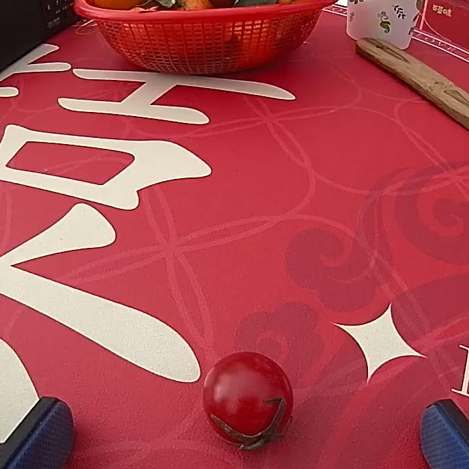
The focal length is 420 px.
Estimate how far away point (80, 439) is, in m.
0.110
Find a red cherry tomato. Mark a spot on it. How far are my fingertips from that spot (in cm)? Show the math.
Where the fingertips would meet: at (249, 397), depth ~ 12.9 cm
Red cherry tomato: at (248, 392), depth ~ 10.0 cm
Ahead = object depth - fingertip depth = 10.0 - 12.9 = -2.9 cm
Right of the fingertips ~ -0.1 cm
Down from the fingertips ~ -0.9 cm
Total distance = sqrt(ahead**2 + right**2 + down**2) = sqrt((-2.9)**2 + (-0.1)**2 + (-0.9)**2) = 3.0 cm
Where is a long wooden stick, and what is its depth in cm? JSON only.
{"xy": [456, 103], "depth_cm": 21.1}
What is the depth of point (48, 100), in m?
0.224
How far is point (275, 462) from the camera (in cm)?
10.8
